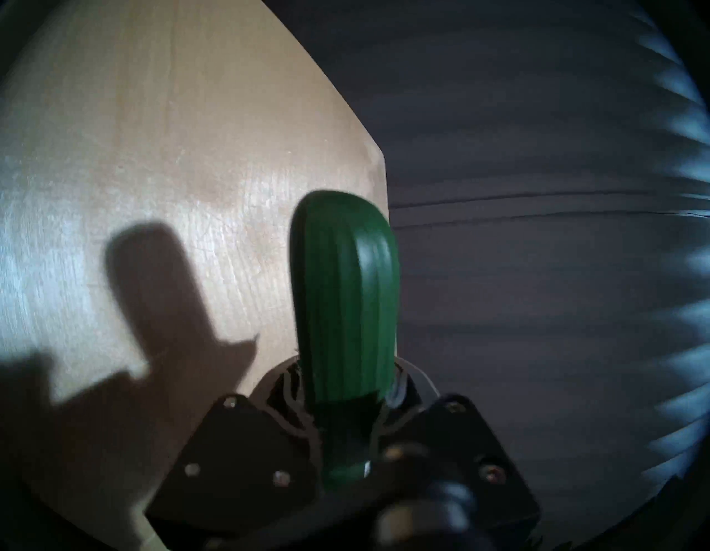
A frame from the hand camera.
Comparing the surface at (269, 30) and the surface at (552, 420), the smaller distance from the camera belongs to the surface at (269, 30).
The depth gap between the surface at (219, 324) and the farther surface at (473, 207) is 35.1 inches.
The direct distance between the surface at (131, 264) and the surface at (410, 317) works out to 44.6 inches.
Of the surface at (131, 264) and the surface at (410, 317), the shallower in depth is the surface at (131, 264).
